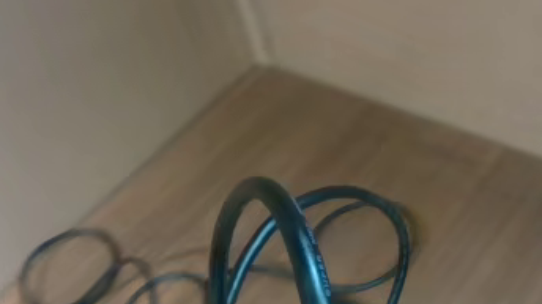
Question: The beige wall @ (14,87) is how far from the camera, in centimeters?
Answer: I'd estimate 55.3 cm.

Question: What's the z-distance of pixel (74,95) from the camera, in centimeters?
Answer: The depth is 60.3 cm.

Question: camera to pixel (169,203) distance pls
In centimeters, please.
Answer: Depth: 63.3 cm.

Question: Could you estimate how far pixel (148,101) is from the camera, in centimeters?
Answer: Approximately 67.8 cm.

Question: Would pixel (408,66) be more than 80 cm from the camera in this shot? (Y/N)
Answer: N

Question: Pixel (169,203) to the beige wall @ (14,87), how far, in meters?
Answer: roughly 0.204 m

